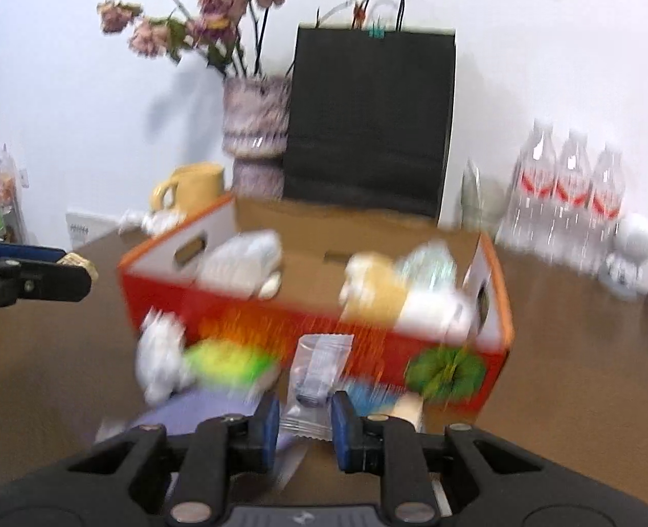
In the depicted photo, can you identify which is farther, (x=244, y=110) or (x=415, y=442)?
(x=244, y=110)

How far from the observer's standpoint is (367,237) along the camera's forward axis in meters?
0.475

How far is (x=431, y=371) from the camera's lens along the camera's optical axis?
0.258 m

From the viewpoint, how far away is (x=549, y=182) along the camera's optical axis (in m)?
0.517

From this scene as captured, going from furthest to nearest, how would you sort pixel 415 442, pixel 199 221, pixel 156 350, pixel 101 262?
pixel 101 262 → pixel 199 221 → pixel 156 350 → pixel 415 442

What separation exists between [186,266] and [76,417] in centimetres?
21.7

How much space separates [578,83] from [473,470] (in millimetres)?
661

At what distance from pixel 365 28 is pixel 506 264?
1.376 feet

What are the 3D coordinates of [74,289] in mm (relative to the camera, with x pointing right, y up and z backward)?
(-115, -9, -150)

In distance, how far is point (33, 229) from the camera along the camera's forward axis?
4.516ft

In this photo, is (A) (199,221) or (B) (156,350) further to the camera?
(A) (199,221)

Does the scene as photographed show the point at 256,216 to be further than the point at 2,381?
Yes

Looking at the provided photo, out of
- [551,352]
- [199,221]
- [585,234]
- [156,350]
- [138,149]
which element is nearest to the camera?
[156,350]

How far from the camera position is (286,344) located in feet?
0.939

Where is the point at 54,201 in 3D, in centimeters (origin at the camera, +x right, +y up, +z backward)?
(-104.1, 27.9, -120.9)

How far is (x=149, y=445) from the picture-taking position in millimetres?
71

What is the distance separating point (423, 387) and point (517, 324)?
0.654 feet

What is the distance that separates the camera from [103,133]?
0.957 metres

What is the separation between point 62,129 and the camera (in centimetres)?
103.4

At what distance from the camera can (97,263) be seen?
47.1 centimetres

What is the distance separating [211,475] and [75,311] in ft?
1.303

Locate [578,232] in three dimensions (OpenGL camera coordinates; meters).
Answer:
(0.422, 0.065, -0.531)

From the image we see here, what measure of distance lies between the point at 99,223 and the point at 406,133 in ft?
3.365
